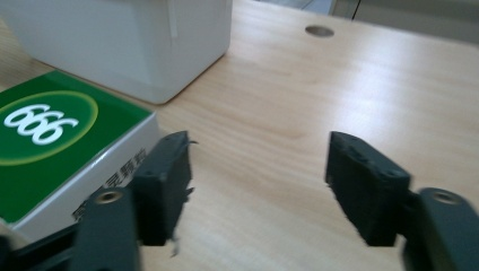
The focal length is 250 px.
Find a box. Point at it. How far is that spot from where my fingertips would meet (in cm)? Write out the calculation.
Where the fingertips would meet: pixel (258, 149), depth ≈ 11.2 cm
Box: pixel (138, 45), depth ≈ 20.2 cm
Ahead = object depth − fingertip depth = 20.2 − 11.2 = 9.0 cm
Right of the fingertips ≈ -9.2 cm
Down from the fingertips ≈ -8.0 cm
Distance = √(ahead² + right² + down²) = √(9.0² + (-9.2)² + (-8.0)²) = 15.2 cm
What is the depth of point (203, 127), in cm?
23.6
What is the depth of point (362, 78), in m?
0.314
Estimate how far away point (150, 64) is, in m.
0.213
